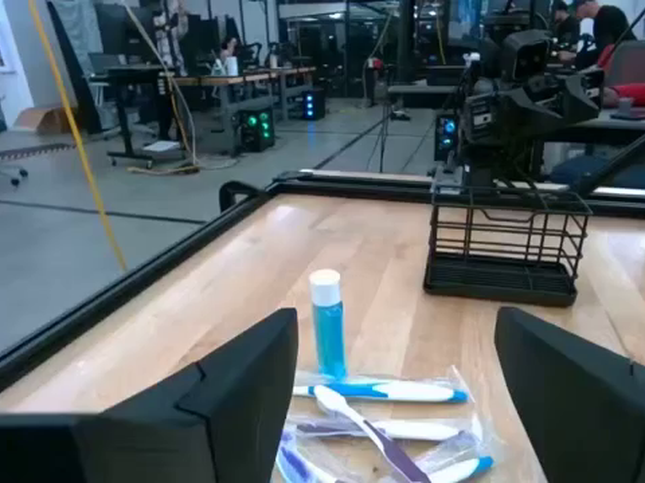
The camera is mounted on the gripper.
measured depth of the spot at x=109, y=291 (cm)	46.9
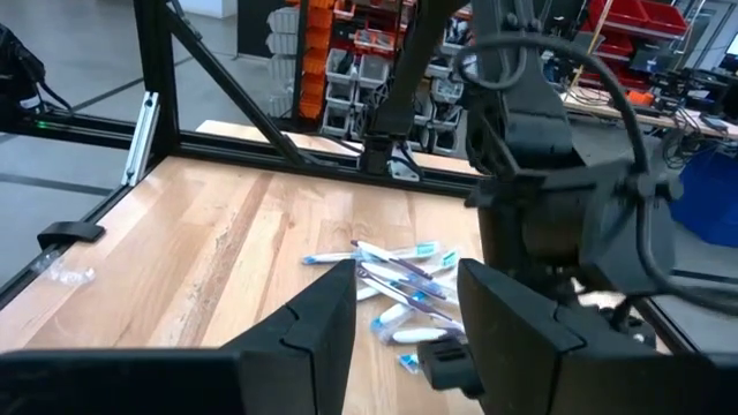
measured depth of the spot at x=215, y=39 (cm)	431.6
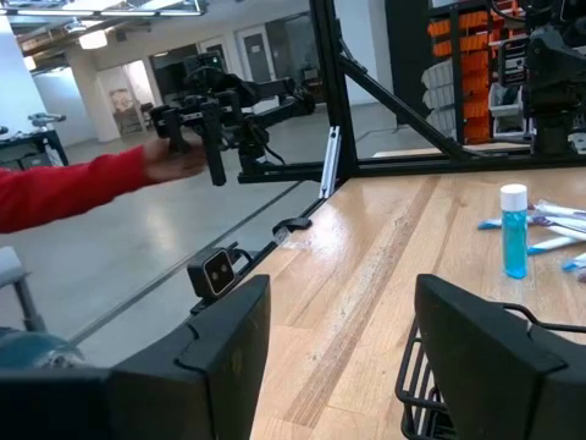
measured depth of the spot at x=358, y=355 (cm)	33.3
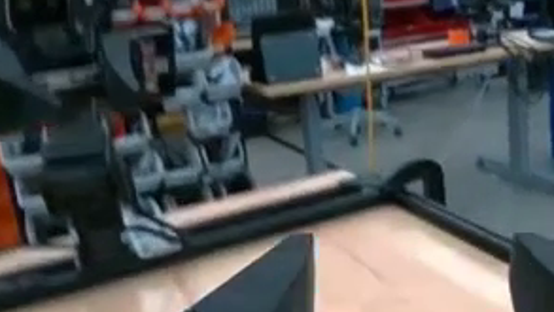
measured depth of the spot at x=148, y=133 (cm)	244.7
